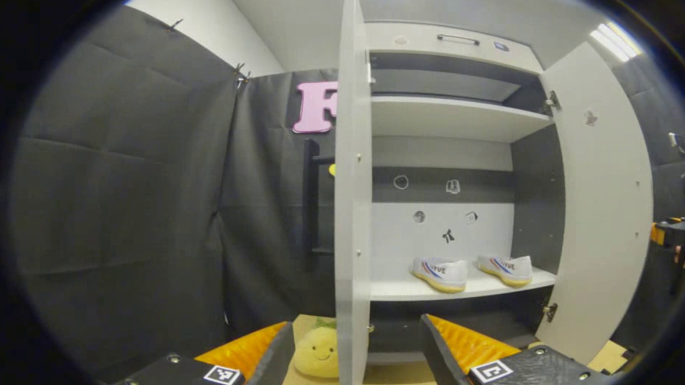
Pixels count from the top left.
Q1. how far away is pixel 504,197 from the camera in this shot
Roughly is fine. Reply in plain English.
A1. Depth: 69 centimeters.

Q2. Looking at this photo, what's the depth of pixel 531,172? Roughly is fine. Reply in plain English.
A2. Roughly 56 centimeters.

Q3. What distance separates pixel 251,186 from the camera? Roughly is fine. Reply in plain English.
A3. Pixel 251,186 sits about 109 centimeters away.

Q4. Compute the depth of pixel 409,252 in camera coordinates. Roughly is fine. Reply in plain English.
A4. 74 centimeters or so.

Q5. What depth would a depth sensor at the camera report for pixel 416,129? Roughly is fine. Reply in plain English.
A5. Depth: 69 centimeters.

Q6. What is the direct line distance between pixel 251,186 and pixel 409,252? Roughly is fine. Reply in plain English.
A6. approx 81 centimeters

